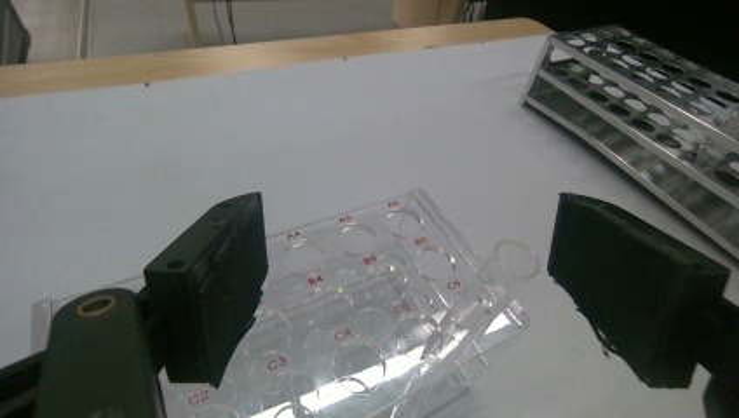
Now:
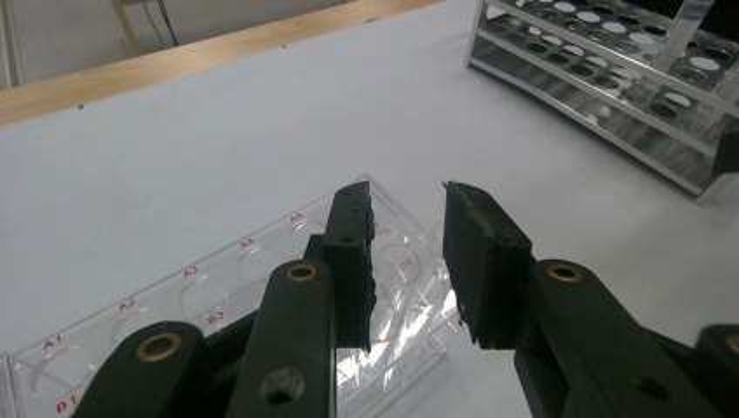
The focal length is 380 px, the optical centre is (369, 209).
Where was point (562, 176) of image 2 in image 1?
hidden
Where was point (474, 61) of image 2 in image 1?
[530, 101]
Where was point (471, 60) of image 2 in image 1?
[527, 99]
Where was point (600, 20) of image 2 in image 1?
[669, 78]
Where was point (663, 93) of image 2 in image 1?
[729, 160]
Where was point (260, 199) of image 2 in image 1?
[301, 198]
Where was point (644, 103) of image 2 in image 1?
[706, 168]
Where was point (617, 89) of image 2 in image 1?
[679, 150]
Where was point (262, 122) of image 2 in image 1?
[313, 125]
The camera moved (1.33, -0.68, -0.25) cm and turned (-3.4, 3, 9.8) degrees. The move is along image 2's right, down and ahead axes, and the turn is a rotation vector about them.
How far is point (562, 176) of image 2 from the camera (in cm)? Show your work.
In image 1: hidden, so can't triangulate
Estimated depth ≈ 29.6 cm
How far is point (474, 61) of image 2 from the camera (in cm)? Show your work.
In image 1: (530, 101)
Lens distortion: small
Corrected for the turn = (530, 101) rotated by (3.4, -3, -9.8) degrees = (488, 54)
Disparity in x = 488 − 474 = 14 px
Pixels from centre = 488 − 369 = 119 px
Depth = (focal length × move right − pixels from centre × move ahead) / disparity = (380 × 1.33 − 119 × (-0.25)) / 14 = (505.4 − (-29.75)) / 14 = 535.15 / 14 = 38.2 cm
